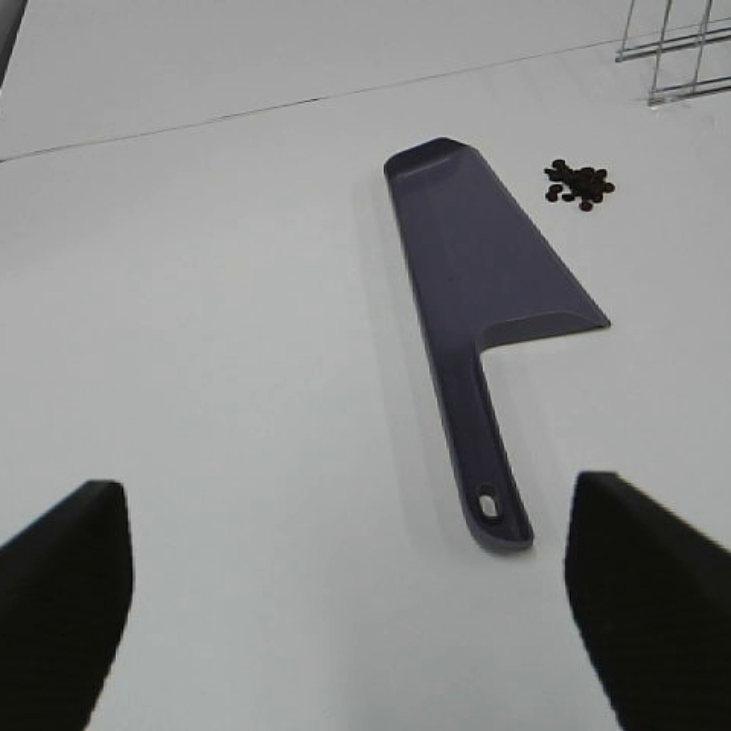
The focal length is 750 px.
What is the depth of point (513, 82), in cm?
63.8
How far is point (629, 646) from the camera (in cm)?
9.9
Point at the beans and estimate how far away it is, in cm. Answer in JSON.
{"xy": [580, 183], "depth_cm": 54.7}
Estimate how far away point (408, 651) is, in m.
0.348
